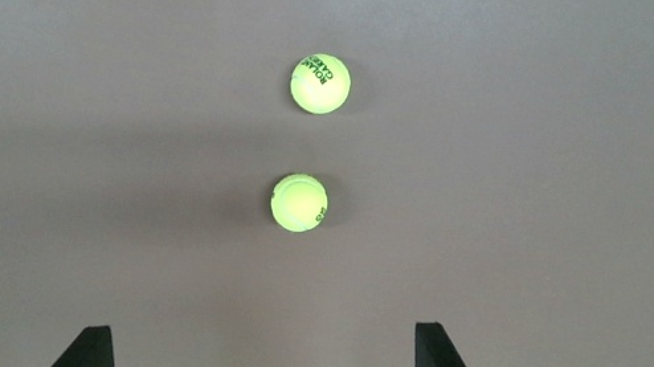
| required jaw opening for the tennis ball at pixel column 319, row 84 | 6 centimetres |
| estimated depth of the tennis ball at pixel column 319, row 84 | 56 centimetres |
